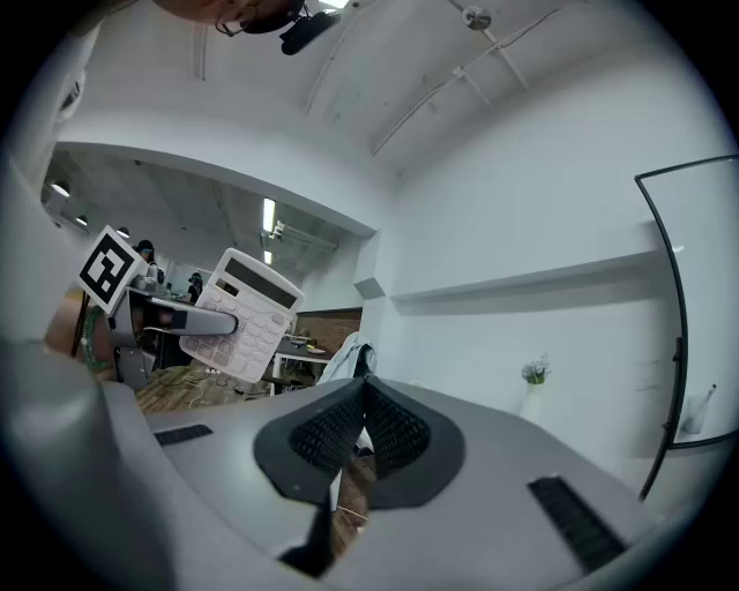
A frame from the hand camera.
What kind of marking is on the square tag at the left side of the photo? It has a blocky black-and-white pattern, like a fiducial marker.
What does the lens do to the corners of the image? It leaves them black, with fisheye distortion.
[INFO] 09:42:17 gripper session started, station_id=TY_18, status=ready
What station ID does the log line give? The station ID in the log line is TY_18.
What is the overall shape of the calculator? Rectangular with rounded corners.
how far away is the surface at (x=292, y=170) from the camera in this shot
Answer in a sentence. Relative to the camera, the surface at (x=292, y=170) sits at a depth of 132.5 centimeters.
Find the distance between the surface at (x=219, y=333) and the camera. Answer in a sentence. From the lens, the surface at (x=219, y=333) is about 15.7 centimeters away.
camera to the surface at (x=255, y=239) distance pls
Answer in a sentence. The distance from the camera to the surface at (x=255, y=239) is 447.3 centimeters.
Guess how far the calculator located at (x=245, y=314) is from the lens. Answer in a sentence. The calculator located at (x=245, y=314) appears at a camera distance of 18.8 centimeters.
